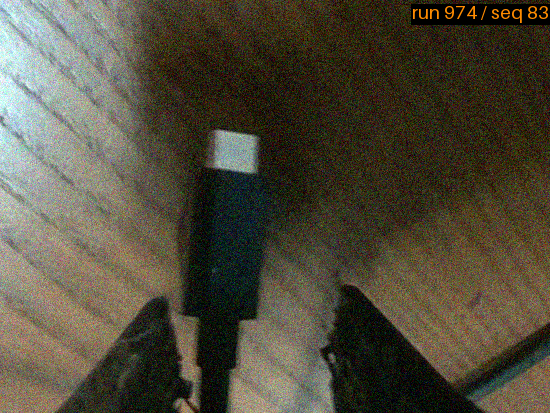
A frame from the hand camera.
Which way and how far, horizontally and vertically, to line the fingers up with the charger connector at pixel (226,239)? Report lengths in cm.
I'd say 0.1 centimeters left and 2.0 centimeters up.
